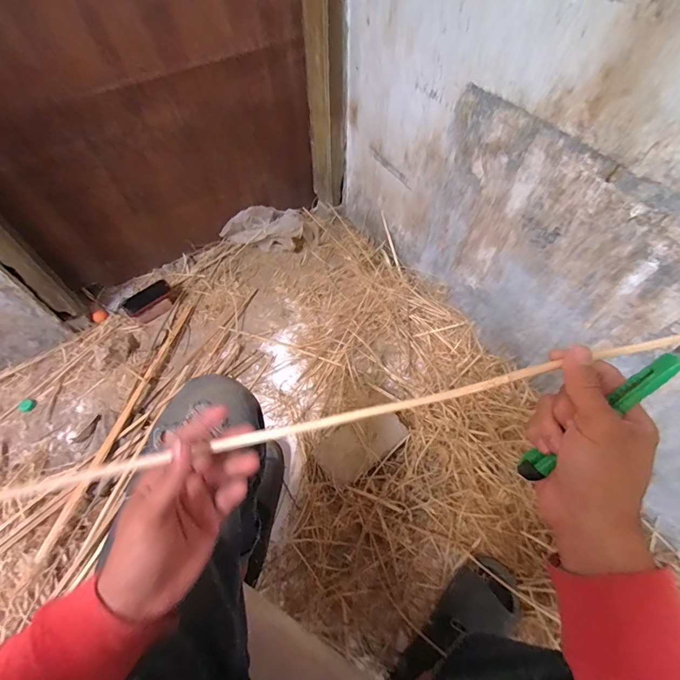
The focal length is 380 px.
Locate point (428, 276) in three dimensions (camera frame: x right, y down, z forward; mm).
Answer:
(246, -178, 1056)

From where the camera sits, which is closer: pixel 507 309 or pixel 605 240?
pixel 605 240

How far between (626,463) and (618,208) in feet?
1.567

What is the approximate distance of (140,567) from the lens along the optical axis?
0.274m

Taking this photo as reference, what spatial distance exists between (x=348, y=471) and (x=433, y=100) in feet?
2.602

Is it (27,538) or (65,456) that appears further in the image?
(65,456)

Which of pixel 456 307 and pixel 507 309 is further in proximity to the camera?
pixel 456 307

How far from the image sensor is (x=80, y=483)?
2.734 feet

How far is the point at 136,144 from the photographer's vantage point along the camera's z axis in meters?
0.897

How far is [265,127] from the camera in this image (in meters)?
1.080

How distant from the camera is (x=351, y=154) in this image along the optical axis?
110.9cm

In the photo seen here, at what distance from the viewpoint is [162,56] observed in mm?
802

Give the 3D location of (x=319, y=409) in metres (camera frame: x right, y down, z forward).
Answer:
(-0.050, 0.173, 0.937)

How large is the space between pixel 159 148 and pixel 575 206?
0.934 m

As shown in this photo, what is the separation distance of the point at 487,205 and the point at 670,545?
732 millimetres

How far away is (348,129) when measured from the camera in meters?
1.054

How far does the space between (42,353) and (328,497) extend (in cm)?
87.4

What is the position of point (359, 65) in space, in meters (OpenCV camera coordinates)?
(0.046, -0.638, 0.879)

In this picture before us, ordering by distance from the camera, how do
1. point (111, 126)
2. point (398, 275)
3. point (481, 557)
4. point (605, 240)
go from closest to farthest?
point (605, 240), point (481, 557), point (111, 126), point (398, 275)

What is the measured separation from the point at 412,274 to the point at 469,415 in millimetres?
428

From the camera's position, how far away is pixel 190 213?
3.757 feet

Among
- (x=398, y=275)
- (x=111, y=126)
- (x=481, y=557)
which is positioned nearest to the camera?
(x=481, y=557)

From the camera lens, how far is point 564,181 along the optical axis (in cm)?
61.4
